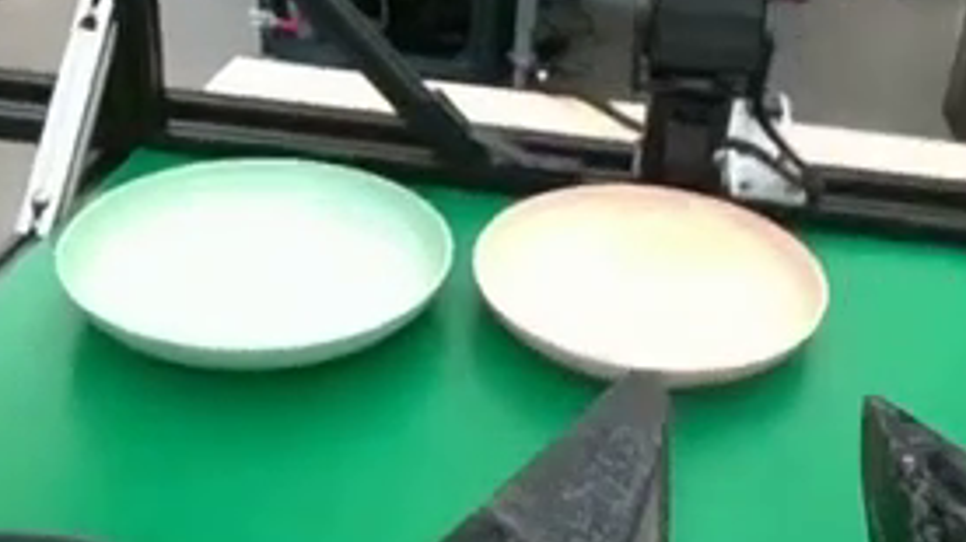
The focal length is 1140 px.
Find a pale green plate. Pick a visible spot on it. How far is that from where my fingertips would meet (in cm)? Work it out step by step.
Where the fingertips would meet: at (747, 412), depth ~ 10.9 cm
Pale green plate: at (250, 264), depth ~ 59.6 cm
Forward = object depth - fingertip depth = 59.6 - 10.9 = 48.7 cm
Right of the fingertips ~ -21.4 cm
Down from the fingertips ~ 0.5 cm
Straight-line distance = sqrt(forward**2 + right**2 + down**2) = sqrt(48.7**2 + (-21.4)**2 + 0.5**2) = 53.2 cm
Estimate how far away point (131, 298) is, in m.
0.554
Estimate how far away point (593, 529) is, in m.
0.074
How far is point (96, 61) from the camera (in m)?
0.659
